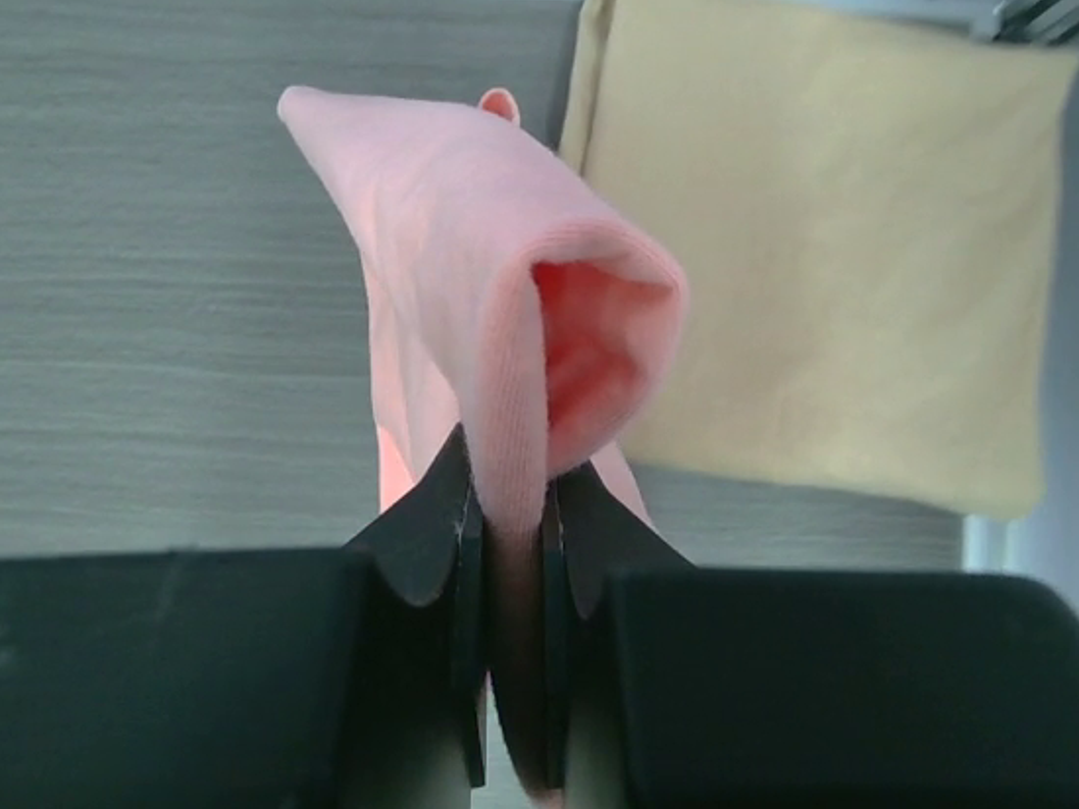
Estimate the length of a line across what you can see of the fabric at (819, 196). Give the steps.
True size: about 23.1 cm
Opposite edges: (776, 481), (848, 15)
Apparent size = sqrt((848 - 776)^2 + (481 - 15)^2) = 472 px
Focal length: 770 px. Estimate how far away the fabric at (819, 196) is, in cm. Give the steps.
Distance from the camera = focal length * true size / apparent size = 770 * 23.1 / 472 = 37.7 cm
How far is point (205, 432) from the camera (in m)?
0.378
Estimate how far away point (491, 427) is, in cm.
11.0
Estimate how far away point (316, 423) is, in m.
0.379
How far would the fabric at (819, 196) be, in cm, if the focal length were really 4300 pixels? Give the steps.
Distance from the camera = focal length * true size / apparent size = 4300 * 23.1 / 472 = 210.4 cm
